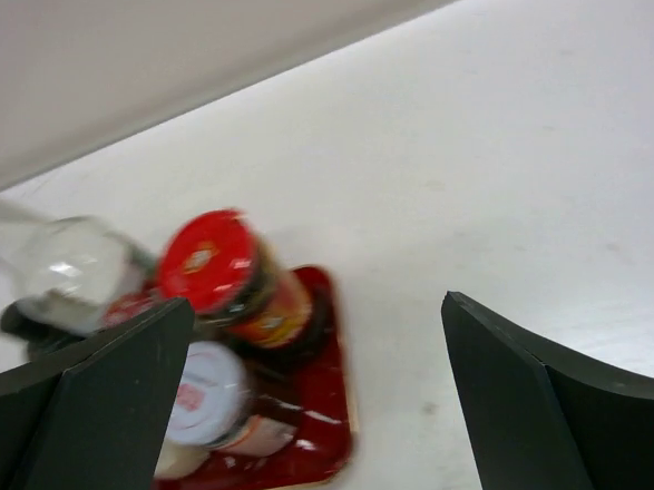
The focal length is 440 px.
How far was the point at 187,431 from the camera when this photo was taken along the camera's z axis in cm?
25.5

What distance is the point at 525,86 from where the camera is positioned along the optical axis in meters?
0.40

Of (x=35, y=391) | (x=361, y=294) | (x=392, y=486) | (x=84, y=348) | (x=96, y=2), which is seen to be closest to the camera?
(x=35, y=391)

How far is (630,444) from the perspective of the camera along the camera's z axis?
5.5cm

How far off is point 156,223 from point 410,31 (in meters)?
0.37

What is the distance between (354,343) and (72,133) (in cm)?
57.0

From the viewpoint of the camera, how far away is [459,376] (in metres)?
0.13

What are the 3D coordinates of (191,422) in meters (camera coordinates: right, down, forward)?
(-0.080, 0.104, 0.256)

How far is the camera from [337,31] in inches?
21.19

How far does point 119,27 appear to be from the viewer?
522mm

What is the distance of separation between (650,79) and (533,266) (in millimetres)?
194

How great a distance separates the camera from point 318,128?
481 millimetres

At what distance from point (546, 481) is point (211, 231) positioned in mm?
221

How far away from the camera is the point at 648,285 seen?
28.3 cm

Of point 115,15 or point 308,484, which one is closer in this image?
point 308,484

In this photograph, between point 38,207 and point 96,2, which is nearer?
point 96,2

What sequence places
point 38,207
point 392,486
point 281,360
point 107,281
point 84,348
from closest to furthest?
point 84,348, point 107,281, point 392,486, point 281,360, point 38,207

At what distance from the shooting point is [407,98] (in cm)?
45.1

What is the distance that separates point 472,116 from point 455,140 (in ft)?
0.10

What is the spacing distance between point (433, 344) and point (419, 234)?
0.10m

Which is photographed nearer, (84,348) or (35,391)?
(35,391)

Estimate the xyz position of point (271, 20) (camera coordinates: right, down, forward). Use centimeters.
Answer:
(-6.7, -27.0, 52.6)

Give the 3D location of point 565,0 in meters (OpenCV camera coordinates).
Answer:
(0.240, -0.246, 0.434)
